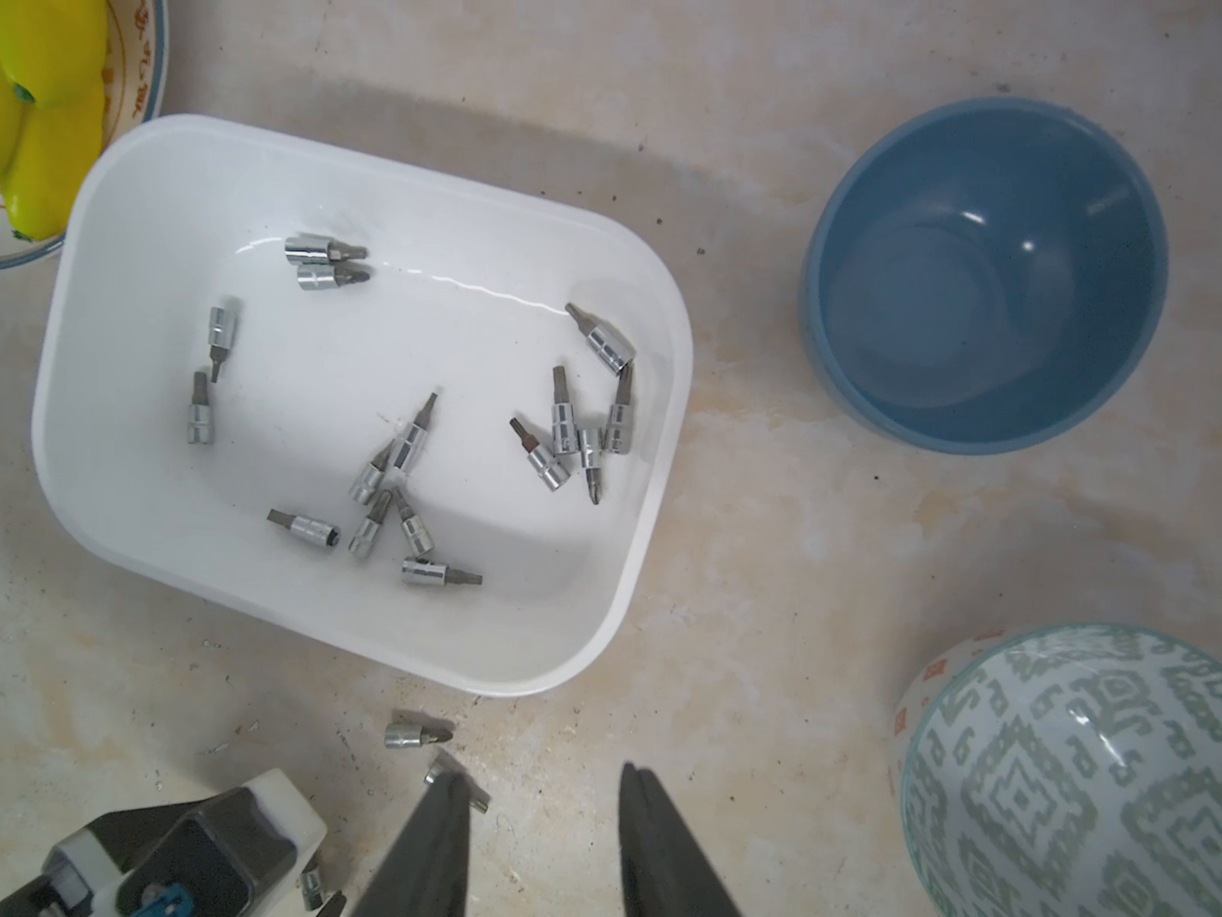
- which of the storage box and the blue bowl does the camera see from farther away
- the storage box
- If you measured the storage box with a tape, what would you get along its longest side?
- 242mm
